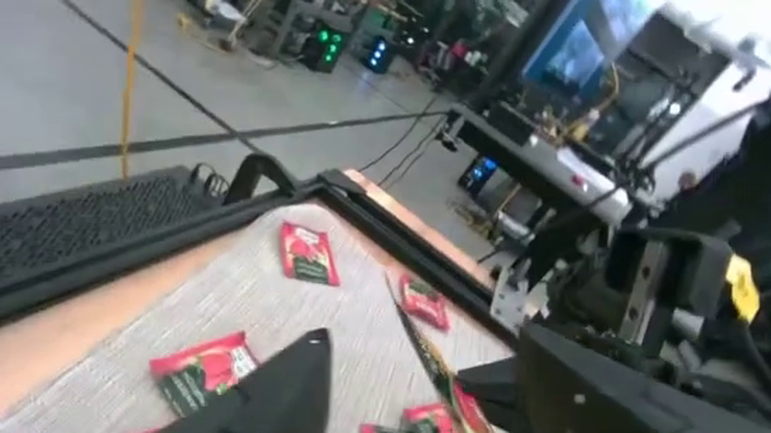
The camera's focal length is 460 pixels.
Q: What distance along the pointing axis separates the jaws from the red sachet at (x=422, y=301)? Answer in metres. Answer in JSON.
A: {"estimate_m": 0.405}
Q: Give the lateral move that would center the gripper on the red sachet at (x=422, y=301). Answer in metres. Answer in JSON. Use signs: + is right.
A: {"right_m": 0.042}
